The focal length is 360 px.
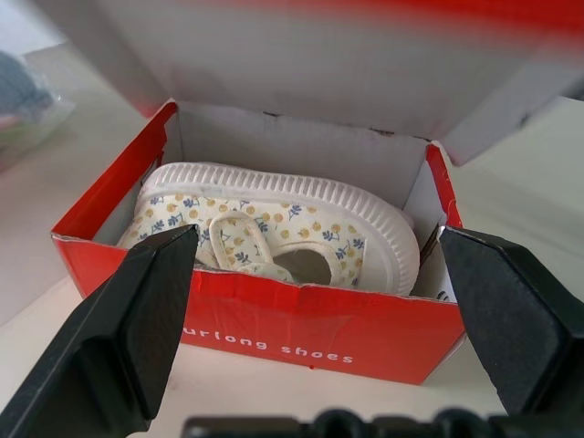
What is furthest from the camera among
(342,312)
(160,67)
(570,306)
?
(160,67)

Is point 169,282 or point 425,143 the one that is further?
point 425,143

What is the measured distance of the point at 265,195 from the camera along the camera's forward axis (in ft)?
0.640

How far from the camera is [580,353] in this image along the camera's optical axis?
0.060 m

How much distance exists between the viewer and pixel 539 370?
2.44 inches

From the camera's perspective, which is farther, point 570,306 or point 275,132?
point 275,132

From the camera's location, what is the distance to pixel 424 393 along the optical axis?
193 millimetres

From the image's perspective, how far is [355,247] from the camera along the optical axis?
0.188 metres

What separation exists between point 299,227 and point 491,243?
117 mm

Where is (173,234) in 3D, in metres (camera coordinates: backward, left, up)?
(-0.088, 0.029, -0.004)

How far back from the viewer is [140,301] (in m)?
0.065

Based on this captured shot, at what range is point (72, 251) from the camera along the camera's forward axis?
0.159 metres

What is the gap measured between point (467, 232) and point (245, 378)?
0.494 ft

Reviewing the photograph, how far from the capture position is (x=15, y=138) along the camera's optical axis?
1.090 feet

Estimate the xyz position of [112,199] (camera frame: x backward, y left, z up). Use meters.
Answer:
(-0.198, 0.098, 0.011)

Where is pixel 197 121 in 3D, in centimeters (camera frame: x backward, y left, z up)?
(-25.5, 6.6, 6.9)

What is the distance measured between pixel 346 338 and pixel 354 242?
48 millimetres

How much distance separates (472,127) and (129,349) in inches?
8.11

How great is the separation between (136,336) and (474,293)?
0.073m

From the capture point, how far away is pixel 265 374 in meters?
0.198

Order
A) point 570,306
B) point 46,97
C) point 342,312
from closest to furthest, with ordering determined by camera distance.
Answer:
point 570,306 < point 342,312 < point 46,97

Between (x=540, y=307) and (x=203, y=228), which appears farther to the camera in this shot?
(x=203, y=228)

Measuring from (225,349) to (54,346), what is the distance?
6.04 inches
